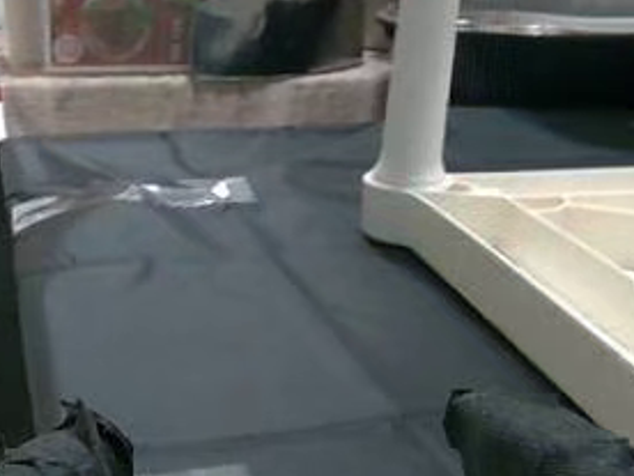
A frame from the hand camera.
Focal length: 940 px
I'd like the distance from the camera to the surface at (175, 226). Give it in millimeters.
599 mm

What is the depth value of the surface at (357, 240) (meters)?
0.590 m

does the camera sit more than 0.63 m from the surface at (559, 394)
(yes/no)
no

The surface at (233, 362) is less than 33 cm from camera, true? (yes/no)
no

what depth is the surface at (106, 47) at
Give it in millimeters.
1202 mm

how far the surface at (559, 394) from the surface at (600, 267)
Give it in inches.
2.2 in

